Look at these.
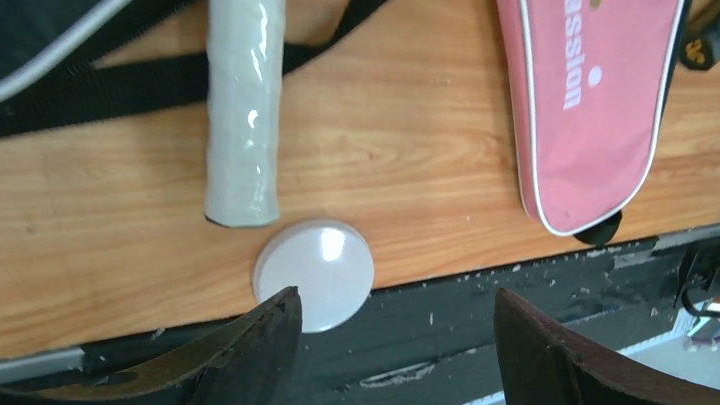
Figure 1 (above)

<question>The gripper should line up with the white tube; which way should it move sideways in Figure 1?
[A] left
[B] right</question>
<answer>[A] left</answer>
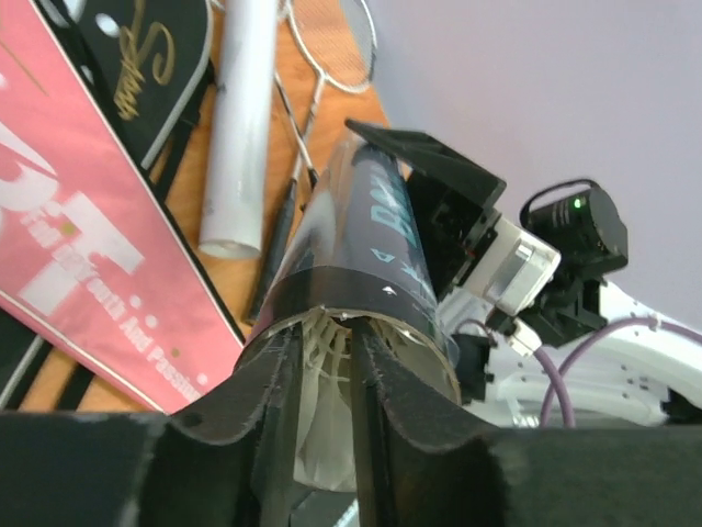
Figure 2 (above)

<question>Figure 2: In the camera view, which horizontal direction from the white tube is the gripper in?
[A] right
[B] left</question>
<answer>[A] right</answer>
